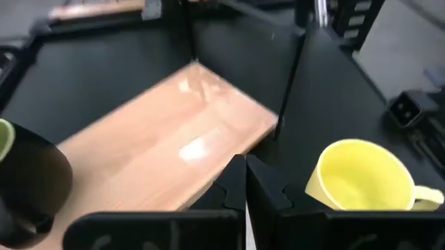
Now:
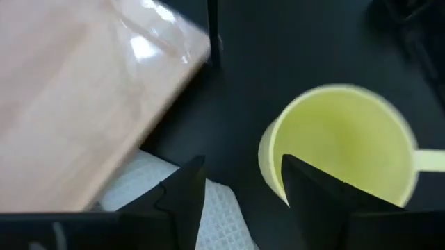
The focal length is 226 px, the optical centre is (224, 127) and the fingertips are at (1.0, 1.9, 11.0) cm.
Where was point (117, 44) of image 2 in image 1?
[215, 119]
